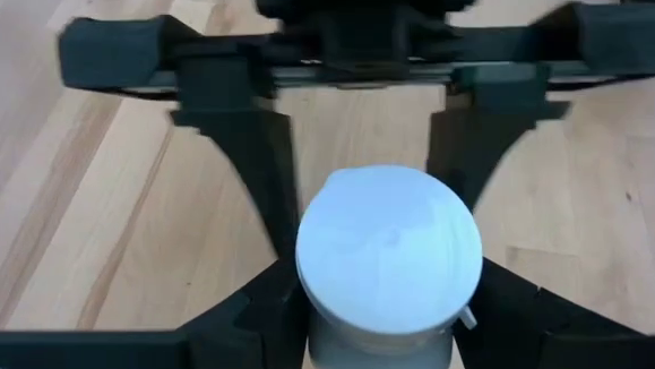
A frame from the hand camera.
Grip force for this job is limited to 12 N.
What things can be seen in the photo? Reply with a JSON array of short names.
["black gripper", "container with white lid", "light wooden surface"]
Depth reading at point (341, 94)?
28 centimeters
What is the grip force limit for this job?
12 N
How long would a straight line from point (593, 13) to point (629, 147) be?
22 centimeters
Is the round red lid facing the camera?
A round lid faces the camera, but it's white, not red.
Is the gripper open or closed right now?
The gripper is closed around a container with a white lid.
